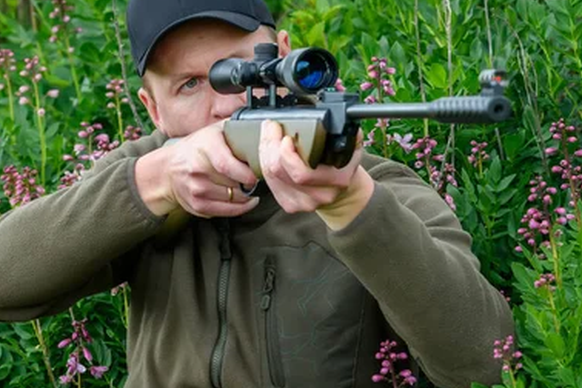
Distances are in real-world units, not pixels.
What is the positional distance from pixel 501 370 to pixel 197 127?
0.99m

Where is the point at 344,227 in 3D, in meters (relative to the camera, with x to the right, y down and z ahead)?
(0.11, 0.07, 2.70)

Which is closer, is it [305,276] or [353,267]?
[353,267]

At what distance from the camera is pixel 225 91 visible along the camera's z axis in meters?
3.05

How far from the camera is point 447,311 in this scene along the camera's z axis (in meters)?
2.82

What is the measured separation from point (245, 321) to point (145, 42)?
0.77m

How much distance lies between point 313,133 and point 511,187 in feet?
5.54

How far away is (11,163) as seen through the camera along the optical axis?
4.94 metres

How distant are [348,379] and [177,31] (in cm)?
99

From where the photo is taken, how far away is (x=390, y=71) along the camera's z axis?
4055mm

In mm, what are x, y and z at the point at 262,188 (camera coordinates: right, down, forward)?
(-67, -13, 3006)

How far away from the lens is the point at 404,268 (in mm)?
2752

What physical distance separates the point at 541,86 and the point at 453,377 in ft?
5.06

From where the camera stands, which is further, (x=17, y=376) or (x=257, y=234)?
(x=17, y=376)

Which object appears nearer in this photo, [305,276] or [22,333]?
[305,276]

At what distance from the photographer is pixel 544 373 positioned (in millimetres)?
2903

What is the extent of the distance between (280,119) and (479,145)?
1.42 meters

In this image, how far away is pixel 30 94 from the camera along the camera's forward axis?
17.7ft

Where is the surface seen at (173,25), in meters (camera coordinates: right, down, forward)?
(-0.30, -0.43, 3.26)

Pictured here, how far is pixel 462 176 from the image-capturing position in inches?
156

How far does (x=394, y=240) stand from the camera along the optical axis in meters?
2.71

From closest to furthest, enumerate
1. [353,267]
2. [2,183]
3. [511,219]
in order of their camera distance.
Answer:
[353,267], [511,219], [2,183]

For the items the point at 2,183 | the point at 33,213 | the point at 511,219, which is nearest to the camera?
the point at 33,213
